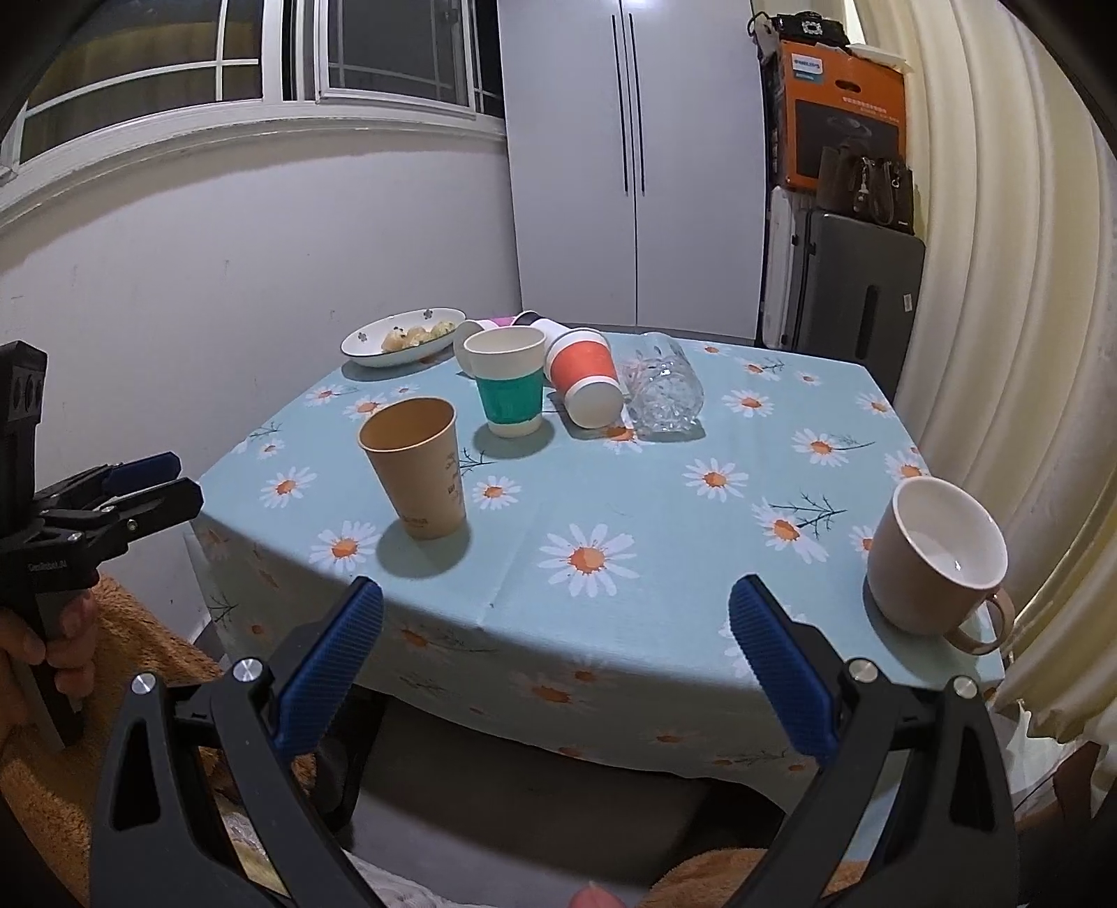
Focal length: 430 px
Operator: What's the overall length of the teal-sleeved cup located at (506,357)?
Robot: 11 cm
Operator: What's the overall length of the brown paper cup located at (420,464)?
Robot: 10 cm
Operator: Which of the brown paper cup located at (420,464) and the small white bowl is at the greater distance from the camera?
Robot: The small white bowl
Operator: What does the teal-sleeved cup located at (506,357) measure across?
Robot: 6 cm
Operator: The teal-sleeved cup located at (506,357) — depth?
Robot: 36 cm
